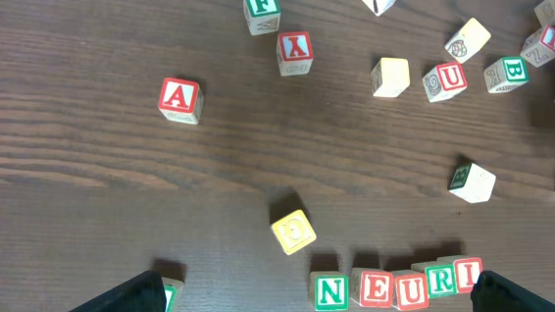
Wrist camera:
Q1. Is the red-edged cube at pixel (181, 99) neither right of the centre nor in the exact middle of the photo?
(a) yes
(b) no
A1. a

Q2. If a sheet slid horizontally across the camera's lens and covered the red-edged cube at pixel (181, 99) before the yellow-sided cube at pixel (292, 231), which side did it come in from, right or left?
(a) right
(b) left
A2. b

